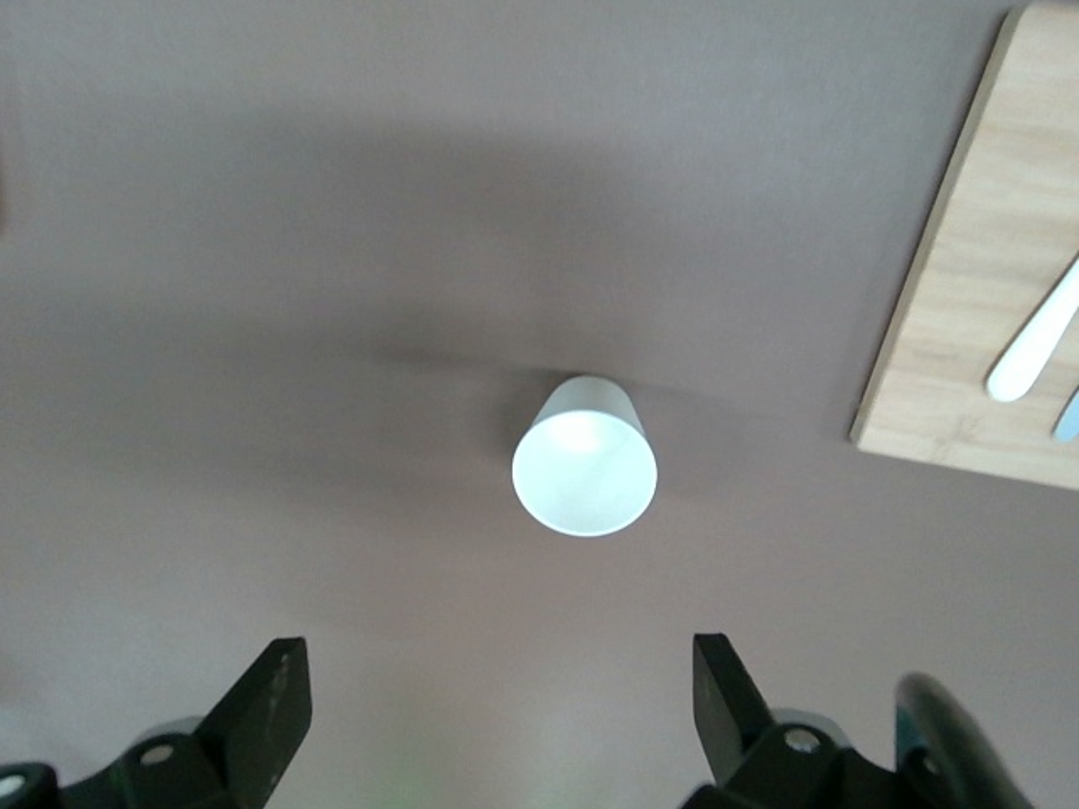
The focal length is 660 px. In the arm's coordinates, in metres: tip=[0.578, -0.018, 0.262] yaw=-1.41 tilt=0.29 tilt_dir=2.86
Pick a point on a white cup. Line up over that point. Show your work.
White cup: at (601, 487)
Where the gripper would land: (574, 349)
Error right in the image ≈ 0.020 m
Error up in the image ≈ -0.067 m
Image right, in the arm's axes = (cos(yaw), sin(yaw)) = (cos(-1.41), sin(-1.41)) = (0.160, -0.987)
Image up, in the arm's axes = (-sin(yaw), cos(yaw)) = (0.987, 0.160)
Move = error right × image right + error up × image up = 0.020 × (0.160, -0.987) + (-0.067) × (0.987, 0.160) = (-0.063, -0.030) m
New position = tip + move = (0.578, -0.018) + (-0.063, -0.030) = (0.515, -0.048) m
Distance to move = √((-0.063)² + (-0.030)²) = 0.070 m
Lined up before the move (within 0.02 m)? 0.070 ≥ 0.02, so no
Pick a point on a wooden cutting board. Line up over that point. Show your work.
Wooden cutting board: at (998, 245)
Where the gripper would land: (574, 349)
Error right in the image ≈ 0.227 m
Error up in the image ≈ 0.065 m
Image right, in the arm's axes = (cos(yaw), sin(yaw)) = (cos(-1.41), sin(-1.41)) = (0.160, -0.987)
Image up, in the arm's axes = (-sin(yaw), cos(yaw)) = (0.987, 0.160)
Move = error right × image right + error up × image up = 0.227 × (0.160, -0.987) + 0.065 × (0.987, 0.160) = (0.100, -0.214) m
New position = tip + move = (0.578, -0.018) + (0.100, -0.214) = (0.678, -0.232) m
Distance to move = √(0.100² + (-0.214)²) = 0.236 m
Lined up before the move (within 0.02 m)? 0.236 ≥ 0.02, so no
